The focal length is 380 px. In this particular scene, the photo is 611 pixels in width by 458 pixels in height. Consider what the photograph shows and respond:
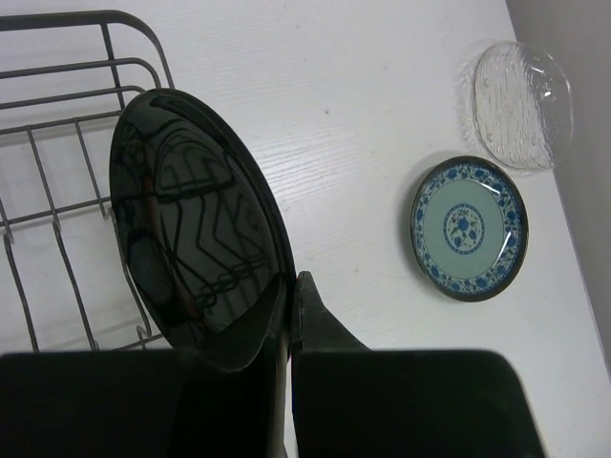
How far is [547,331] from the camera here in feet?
1.437

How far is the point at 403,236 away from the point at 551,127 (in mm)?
244

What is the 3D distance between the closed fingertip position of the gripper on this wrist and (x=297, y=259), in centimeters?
19.4

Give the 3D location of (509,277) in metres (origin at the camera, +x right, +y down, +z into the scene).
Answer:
(0.218, 0.049, 0.405)

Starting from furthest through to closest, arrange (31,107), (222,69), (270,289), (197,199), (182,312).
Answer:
(222,69) > (31,107) > (182,312) > (197,199) > (270,289)

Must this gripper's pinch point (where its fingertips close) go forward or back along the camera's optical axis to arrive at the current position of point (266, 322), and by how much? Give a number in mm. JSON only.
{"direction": "back", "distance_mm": 57}

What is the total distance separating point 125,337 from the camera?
0.294m

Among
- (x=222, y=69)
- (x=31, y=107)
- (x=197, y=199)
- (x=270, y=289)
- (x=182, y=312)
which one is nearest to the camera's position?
(x=270, y=289)

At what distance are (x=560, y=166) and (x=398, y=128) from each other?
250 mm

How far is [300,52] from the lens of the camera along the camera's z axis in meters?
0.353

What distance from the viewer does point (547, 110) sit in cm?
44.9

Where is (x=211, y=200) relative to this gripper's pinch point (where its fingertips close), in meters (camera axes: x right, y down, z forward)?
(-0.038, -0.033, 0.022)

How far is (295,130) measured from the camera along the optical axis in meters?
0.348

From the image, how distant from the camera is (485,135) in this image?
16.52 inches

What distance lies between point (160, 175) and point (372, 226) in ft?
0.758

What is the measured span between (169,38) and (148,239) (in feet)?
0.664

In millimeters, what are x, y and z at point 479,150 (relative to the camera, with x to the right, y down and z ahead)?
(191, -91, 416)

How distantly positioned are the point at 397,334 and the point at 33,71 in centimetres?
37.3

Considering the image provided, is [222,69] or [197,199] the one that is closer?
[197,199]

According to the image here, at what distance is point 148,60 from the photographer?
30.9 centimetres

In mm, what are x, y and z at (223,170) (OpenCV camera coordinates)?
(-35, -26, 158)

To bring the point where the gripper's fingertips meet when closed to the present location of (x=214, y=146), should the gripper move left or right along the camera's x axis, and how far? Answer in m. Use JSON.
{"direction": "left", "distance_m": 0.033}

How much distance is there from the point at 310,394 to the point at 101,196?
0.309m

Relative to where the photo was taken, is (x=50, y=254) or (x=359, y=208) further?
(x=359, y=208)

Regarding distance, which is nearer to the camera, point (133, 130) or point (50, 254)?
point (133, 130)

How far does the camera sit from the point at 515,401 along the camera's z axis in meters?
0.031

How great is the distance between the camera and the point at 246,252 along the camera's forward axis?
169 millimetres
